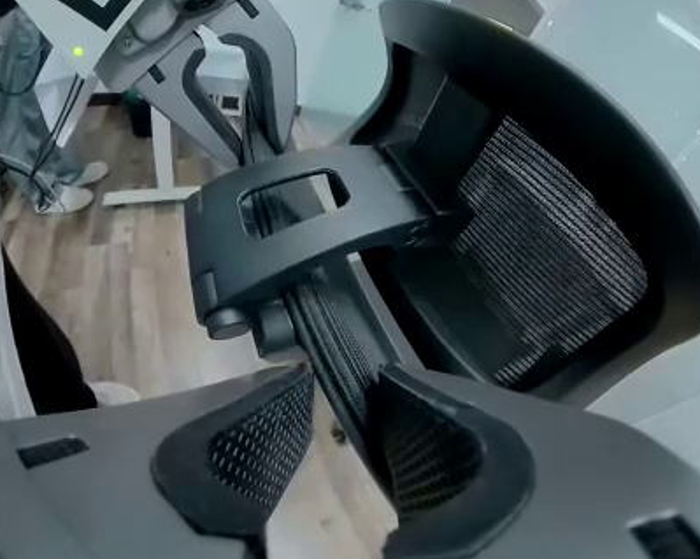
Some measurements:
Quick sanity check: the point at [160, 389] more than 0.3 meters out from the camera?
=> Yes.
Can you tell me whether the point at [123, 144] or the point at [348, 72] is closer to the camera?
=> point at [123, 144]
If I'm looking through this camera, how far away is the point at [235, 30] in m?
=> 0.105
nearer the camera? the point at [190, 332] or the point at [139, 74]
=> point at [139, 74]
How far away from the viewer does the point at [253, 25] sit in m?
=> 0.106
